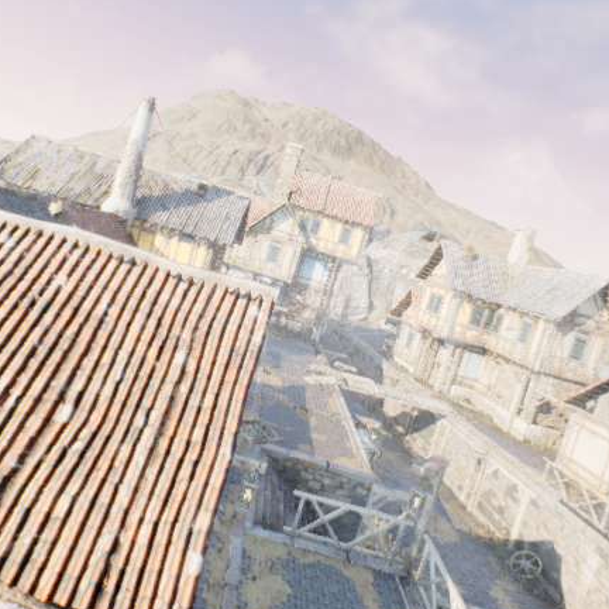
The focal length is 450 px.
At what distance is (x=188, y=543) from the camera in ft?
16.2

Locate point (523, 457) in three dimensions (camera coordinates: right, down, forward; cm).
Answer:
(1079, 744, 2367)

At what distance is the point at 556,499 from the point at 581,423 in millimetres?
5404

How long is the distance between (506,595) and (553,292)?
16.2 metres

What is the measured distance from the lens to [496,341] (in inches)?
1157

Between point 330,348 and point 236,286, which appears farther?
point 330,348

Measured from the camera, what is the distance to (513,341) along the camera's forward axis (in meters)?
28.0

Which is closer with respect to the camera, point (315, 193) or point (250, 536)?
point (250, 536)

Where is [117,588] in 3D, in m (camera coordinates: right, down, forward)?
(-1.84, 2.76, 4.60)

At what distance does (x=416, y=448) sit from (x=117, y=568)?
26.9 metres

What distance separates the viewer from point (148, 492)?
5.11m

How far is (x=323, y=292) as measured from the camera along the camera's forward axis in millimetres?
36540

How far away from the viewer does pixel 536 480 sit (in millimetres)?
20602

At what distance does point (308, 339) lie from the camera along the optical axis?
3562 centimetres

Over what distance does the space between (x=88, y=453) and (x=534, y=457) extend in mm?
24436

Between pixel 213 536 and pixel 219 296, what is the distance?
659 centimetres

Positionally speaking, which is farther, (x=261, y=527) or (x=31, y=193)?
(x=31, y=193)

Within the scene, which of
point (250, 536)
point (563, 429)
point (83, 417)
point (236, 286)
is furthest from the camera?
point (563, 429)

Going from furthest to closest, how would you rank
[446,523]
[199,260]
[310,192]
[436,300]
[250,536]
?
[310,192] → [436,300] → [199,260] → [446,523] → [250,536]

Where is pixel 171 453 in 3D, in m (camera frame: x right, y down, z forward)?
(-1.59, 1.74, 5.46)

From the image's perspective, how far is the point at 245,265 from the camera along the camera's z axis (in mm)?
35113

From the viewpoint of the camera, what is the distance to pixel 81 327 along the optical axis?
600 cm

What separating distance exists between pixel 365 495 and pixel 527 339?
51.9ft
